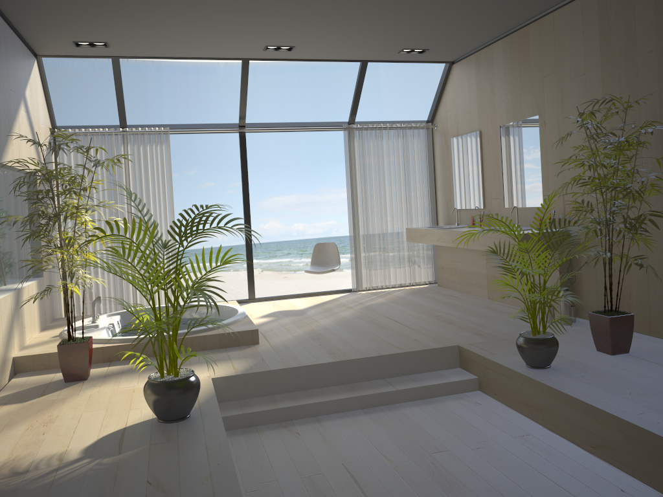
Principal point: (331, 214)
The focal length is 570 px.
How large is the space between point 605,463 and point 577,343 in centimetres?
140

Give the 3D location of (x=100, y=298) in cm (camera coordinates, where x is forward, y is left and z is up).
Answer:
(523, 211, -77)

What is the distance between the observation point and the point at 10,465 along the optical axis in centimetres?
262

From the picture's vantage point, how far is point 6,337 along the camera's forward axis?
4102 millimetres

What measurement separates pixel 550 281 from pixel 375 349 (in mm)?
1882

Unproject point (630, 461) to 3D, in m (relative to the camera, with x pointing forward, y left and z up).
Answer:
(2.73, -1.42, -1.18)

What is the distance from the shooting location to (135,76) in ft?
52.9

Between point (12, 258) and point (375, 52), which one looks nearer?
point (12, 258)

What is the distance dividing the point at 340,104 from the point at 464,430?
581 inches

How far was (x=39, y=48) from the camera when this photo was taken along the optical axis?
543cm

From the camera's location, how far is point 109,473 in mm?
2485

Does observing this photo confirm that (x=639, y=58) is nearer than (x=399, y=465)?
No

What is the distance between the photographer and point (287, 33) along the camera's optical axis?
5.41 meters

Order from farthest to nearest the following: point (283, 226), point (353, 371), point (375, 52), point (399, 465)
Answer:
point (283, 226) > point (375, 52) > point (353, 371) > point (399, 465)

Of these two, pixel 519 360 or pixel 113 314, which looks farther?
pixel 113 314

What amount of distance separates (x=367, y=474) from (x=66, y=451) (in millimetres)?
1473

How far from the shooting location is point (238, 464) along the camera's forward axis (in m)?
3.09

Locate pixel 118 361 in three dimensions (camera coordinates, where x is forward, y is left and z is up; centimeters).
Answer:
(442, 164, -114)

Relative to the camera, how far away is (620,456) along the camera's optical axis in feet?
9.15

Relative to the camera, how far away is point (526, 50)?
18.1 ft

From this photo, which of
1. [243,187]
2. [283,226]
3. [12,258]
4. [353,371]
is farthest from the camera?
[283,226]

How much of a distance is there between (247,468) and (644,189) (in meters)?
3.10

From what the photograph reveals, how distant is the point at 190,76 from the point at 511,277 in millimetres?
14826
